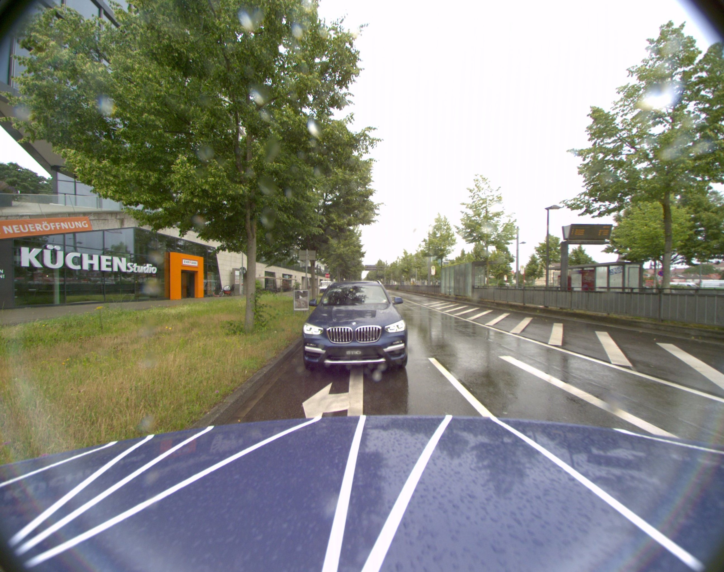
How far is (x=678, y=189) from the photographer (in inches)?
247

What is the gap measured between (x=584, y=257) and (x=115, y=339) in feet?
157

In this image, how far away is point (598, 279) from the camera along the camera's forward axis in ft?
72.0

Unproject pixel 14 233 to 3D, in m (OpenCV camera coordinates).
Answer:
(-16.59, -2.62, 12.07)

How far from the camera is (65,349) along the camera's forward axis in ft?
17.7

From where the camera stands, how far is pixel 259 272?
131 ft

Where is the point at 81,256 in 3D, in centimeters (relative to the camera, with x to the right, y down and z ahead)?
(-1639, -186, 1479)

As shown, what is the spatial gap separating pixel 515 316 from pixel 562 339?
501 centimetres

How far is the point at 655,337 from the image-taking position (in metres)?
6.68

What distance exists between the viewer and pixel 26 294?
1721cm

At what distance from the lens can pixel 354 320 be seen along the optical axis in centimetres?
457

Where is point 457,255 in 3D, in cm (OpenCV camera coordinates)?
(2824, -982, 7613)

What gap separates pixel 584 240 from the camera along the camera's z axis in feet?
33.3

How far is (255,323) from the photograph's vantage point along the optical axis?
7142 mm

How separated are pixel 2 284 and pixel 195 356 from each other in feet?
49.4

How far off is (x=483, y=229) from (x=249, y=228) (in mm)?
16139

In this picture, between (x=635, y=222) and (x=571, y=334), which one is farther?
(x=635, y=222)

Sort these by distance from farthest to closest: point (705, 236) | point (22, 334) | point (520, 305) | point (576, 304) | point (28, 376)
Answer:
point (705, 236), point (520, 305), point (576, 304), point (22, 334), point (28, 376)

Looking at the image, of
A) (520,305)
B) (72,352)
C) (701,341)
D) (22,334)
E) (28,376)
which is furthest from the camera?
(520,305)

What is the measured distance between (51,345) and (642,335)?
14803 mm

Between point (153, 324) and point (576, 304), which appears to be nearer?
point (153, 324)

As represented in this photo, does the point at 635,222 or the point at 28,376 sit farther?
the point at 635,222

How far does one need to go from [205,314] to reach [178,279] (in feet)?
48.0
